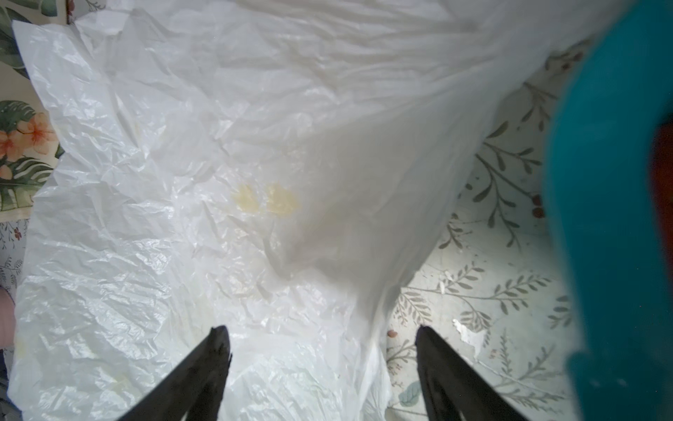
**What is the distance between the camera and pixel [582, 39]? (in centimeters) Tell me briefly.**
Pixel [582, 39] lies at roughly 11.7 centimeters from the camera.

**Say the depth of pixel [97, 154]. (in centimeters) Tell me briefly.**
By my estimate, pixel [97, 154] is 14.9 centimeters from the camera.

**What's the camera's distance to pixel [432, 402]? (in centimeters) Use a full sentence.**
The estimated depth of pixel [432, 402] from the camera is 8.1 centimeters.

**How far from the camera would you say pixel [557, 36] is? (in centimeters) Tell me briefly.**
The distance between the lens and pixel [557, 36] is 12.0 centimeters.

